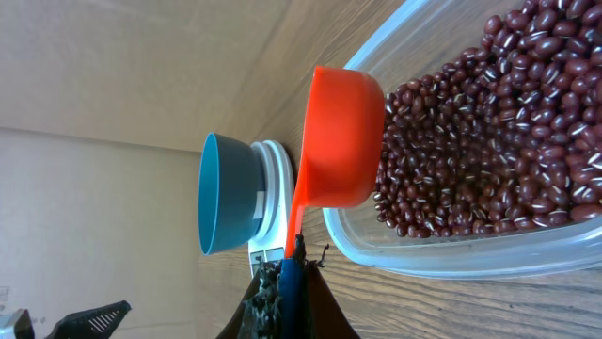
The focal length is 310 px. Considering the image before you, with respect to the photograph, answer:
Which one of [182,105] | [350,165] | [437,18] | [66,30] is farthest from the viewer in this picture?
[182,105]

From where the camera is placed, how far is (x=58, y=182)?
0.981m

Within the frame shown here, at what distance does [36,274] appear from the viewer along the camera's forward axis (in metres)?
0.919

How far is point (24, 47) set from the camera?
57.2cm

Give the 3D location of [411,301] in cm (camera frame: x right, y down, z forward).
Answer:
(8.2, 9.7, 21.9)

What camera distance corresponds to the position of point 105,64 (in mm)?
626

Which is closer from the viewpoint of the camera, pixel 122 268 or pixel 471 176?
pixel 471 176

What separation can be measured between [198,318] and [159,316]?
181mm

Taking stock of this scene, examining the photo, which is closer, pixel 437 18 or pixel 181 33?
pixel 437 18

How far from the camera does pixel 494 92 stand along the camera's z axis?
13.7cm

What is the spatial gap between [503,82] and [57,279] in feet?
4.017

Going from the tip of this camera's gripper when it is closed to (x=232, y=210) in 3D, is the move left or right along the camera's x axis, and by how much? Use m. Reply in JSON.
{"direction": "left", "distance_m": 0.076}

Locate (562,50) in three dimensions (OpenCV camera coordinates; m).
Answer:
(0.100, -0.044, 0.114)

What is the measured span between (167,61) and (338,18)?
0.425m

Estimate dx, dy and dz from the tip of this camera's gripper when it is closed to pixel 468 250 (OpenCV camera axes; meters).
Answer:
(0.061, -0.005, 0.014)

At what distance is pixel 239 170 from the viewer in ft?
1.205

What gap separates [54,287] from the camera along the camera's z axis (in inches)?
36.75

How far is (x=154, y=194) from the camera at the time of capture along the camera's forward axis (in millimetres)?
1102

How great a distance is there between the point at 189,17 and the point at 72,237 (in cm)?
85.7

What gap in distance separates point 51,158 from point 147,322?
62.7cm

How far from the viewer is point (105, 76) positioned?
2.188 feet

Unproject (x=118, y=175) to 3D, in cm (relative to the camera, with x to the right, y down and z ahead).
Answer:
(-62.6, 2.6, 105.9)

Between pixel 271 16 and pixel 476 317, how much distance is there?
503 millimetres

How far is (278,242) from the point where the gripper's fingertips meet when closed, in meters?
0.298

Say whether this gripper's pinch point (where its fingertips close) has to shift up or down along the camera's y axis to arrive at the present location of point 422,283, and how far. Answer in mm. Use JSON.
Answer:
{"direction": "down", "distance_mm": 46}

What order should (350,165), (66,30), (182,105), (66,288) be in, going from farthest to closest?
(66,288)
(182,105)
(66,30)
(350,165)

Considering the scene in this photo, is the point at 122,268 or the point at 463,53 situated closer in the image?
the point at 463,53
